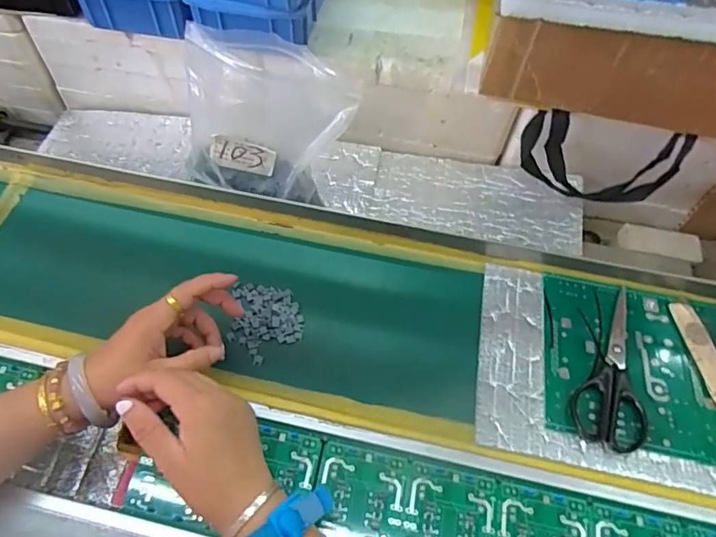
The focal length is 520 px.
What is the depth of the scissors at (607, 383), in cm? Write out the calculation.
Edge pixels: (618, 291), (643, 445)
Physical span across the line of sight ≈ 13.8 cm
Apparent span = √((643 − 618)² + (445 − 291)²) = 156 px
Distance = focal length × physical span ÷ apparent span = 520 × 13.8 ÷ 156 = 46.0 cm
